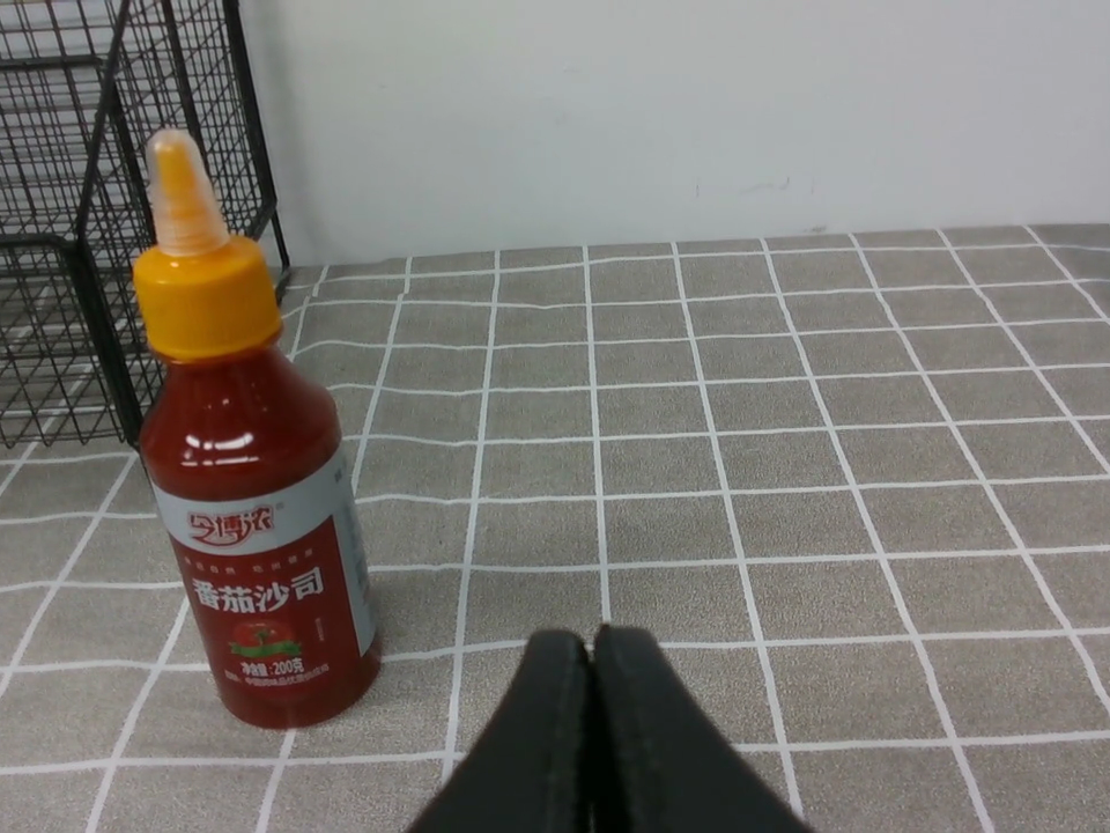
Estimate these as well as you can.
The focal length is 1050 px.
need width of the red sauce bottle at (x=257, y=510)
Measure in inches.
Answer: Approximately 2.0 inches.
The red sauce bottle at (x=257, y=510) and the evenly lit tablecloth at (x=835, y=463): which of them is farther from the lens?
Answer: The evenly lit tablecloth lies farther out.
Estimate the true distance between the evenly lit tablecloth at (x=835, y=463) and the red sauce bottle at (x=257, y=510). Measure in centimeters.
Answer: My estimate is 24.1 centimeters.
